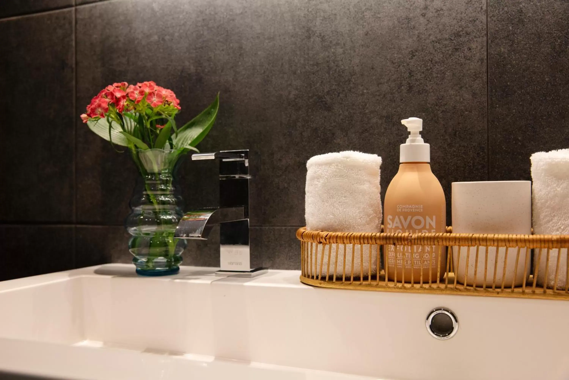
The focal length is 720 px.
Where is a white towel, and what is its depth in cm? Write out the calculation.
Position in the image: (343, 205)
Edge pixels: (342, 152), (347, 275)
Span in pixels = √((347 − 342)² + (275 − 152)²) = 123 px
True span ≈ 13.7 cm
Distance from the camera = focal length × true span ÷ span in pixels = 720 × 13.7 ÷ 123 = 80.2 cm
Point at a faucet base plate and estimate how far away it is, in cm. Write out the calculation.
Position in the image: (243, 273)
Edge pixels: (215, 274), (268, 271)
Span in pixels = √((268 − 215)² + (274 − 271)²) = 53 px
True span ≈ 6.7 cm
Distance from the camera = focal length × true span ÷ span in pixels = 720 × 6.7 ÷ 53 = 91.0 cm
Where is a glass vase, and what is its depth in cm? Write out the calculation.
Position in the image: (155, 213)
Edge pixels: (155, 274), (156, 149)
Span in pixels = √((156 − 155)² + (274 − 149)²) = 125 px
True span ≈ 16.2 cm
Distance from the camera = focal length × true span ÷ span in pixels = 720 × 16.2 ÷ 125 = 93.3 cm
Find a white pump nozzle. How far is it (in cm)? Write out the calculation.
Position in the image: (414, 143)
Edge pixels: (412, 117), (416, 162)
Span in pixels = √((416 − 412)² + (162 − 117)²) = 45 px
True span ≈ 4.9 cm
Distance from the camera = focal length × true span ÷ span in pixels = 720 × 4.9 ÷ 45 = 78.4 cm
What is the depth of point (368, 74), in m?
0.933
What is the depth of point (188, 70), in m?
1.028
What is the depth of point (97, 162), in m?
1.078
